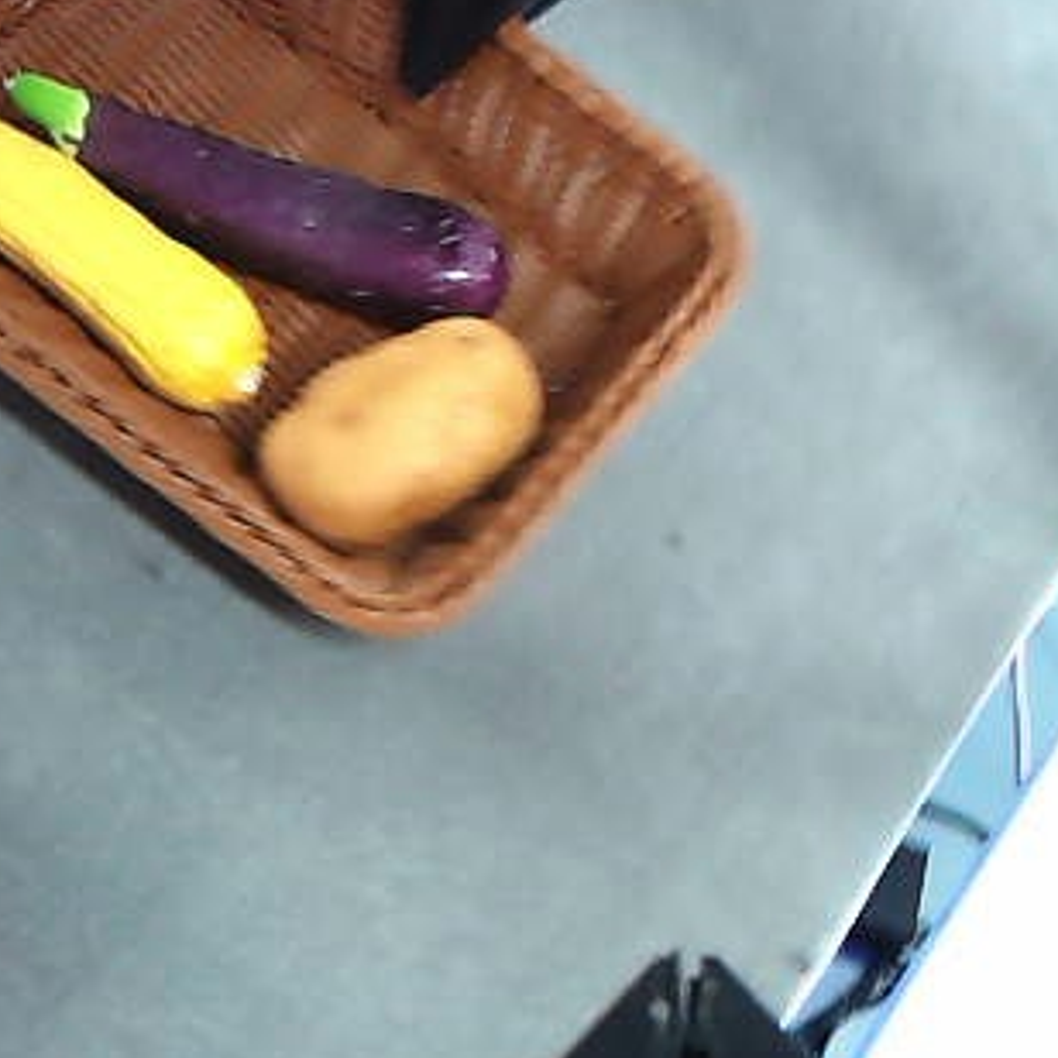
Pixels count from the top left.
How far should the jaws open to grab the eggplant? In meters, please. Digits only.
0.038
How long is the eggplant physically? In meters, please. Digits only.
0.153
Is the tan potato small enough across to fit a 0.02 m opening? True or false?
false
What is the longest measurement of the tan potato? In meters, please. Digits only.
0.098
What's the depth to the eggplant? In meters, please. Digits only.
0.536
